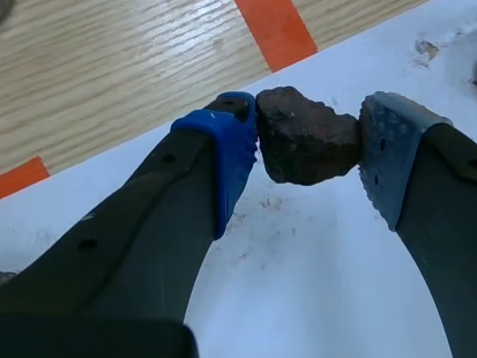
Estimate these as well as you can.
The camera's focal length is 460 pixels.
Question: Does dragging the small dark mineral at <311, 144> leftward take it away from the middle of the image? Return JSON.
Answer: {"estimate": "no"}

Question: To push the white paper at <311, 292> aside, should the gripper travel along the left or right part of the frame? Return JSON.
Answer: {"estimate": "right"}

